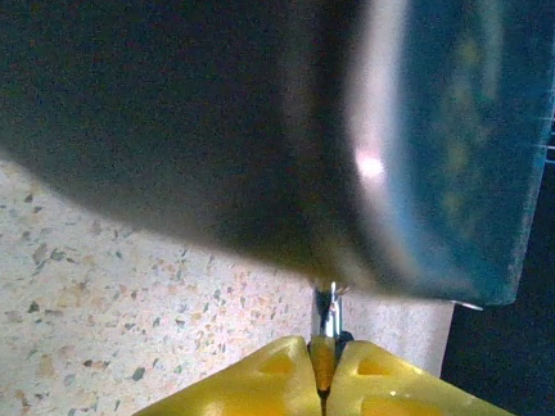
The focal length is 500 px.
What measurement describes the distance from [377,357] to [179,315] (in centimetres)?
6.3

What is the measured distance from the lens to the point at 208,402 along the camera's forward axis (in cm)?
7.1

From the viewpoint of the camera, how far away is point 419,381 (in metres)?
0.07

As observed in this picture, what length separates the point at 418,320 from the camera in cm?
41.6

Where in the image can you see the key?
(325, 322)

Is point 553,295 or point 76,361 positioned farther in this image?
point 553,295

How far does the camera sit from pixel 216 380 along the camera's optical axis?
7.6cm

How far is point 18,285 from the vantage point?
0.293 ft

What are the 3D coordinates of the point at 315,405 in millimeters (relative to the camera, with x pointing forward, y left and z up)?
(68, -5, -27)

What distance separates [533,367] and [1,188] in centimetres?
67.5

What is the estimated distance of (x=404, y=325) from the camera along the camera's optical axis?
1.204 feet

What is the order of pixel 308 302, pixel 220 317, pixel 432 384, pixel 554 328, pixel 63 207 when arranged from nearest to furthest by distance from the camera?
pixel 432 384, pixel 63 207, pixel 220 317, pixel 308 302, pixel 554 328

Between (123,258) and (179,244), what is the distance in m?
0.02

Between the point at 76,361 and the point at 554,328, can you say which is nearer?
the point at 76,361

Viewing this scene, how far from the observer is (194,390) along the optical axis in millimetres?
74

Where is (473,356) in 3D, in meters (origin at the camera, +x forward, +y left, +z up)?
(0.646, -0.258, -0.195)

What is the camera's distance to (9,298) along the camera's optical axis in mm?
88
